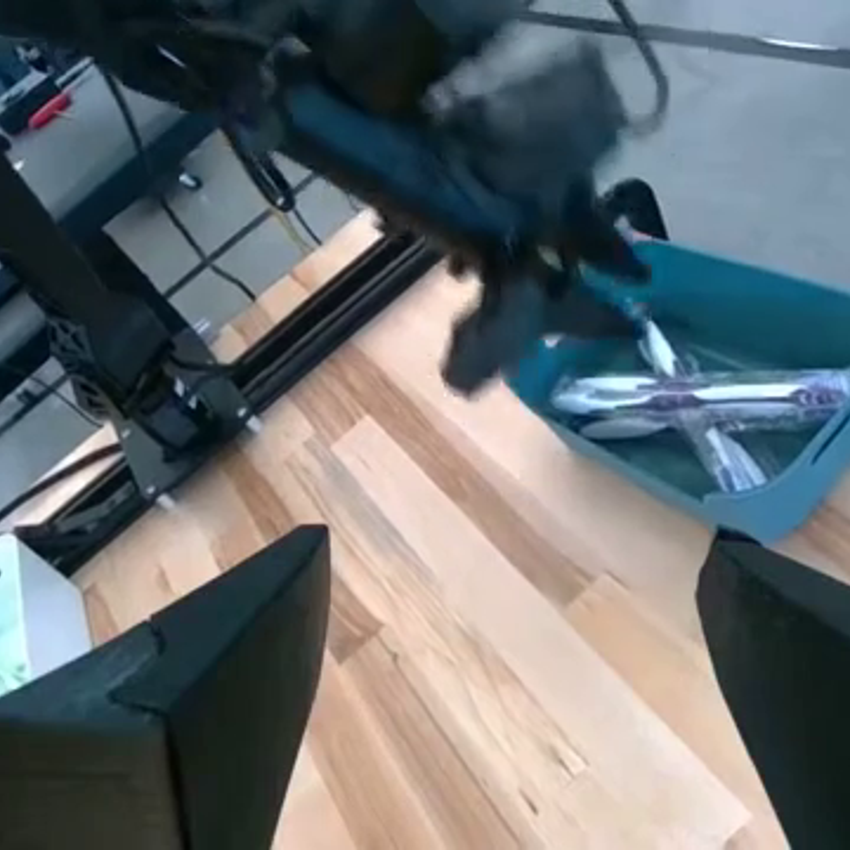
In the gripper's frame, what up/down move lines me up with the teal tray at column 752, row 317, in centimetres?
Down: 4.7 centimetres
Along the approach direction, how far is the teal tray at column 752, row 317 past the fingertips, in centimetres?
About 38.3 centimetres
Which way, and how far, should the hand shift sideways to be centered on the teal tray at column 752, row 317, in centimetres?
Right: 18.3 centimetres
